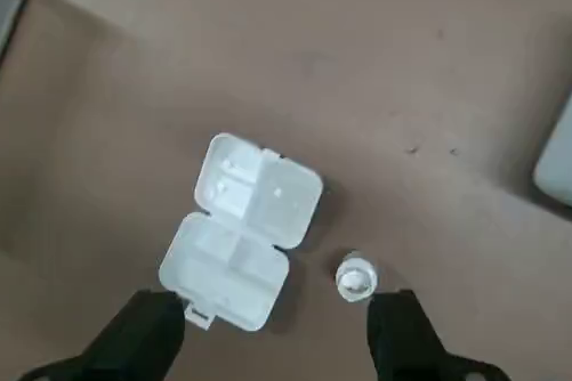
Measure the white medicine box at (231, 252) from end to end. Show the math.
Actual span ≈ 16.4 cm
Opposite edges: (201, 327), (272, 152)
Span in pixels = sqrt((272 - 201)^2 + (327 - 152)^2) = 189 px
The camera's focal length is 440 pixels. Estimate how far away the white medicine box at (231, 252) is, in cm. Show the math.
Depth = focal length * actual span / span in pixels = 440 * 16.4 / 189 = 38.2 cm
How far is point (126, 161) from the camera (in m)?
0.439
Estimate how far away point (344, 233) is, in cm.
39.8
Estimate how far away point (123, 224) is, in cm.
44.0
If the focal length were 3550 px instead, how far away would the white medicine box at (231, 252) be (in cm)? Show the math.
Depth = focal length * actual span / span in pixels = 3550 * 16.4 / 189 = 308.0 cm
